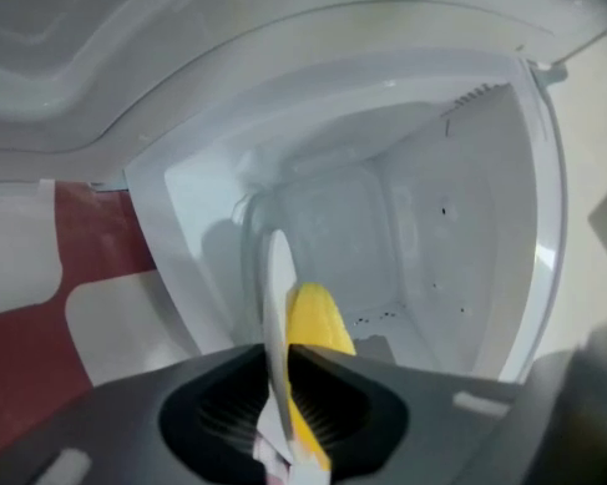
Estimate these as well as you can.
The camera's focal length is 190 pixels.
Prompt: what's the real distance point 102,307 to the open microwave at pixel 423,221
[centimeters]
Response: The distance is about 32.6 cm.

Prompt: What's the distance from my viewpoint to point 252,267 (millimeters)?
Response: Around 139 mm.

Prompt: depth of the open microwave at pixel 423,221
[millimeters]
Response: The depth is 242 mm.

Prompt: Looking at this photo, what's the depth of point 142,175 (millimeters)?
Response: The depth is 68 mm.

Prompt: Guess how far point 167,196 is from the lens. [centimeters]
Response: 7.4 cm from the camera.

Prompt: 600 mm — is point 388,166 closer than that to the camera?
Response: Yep.

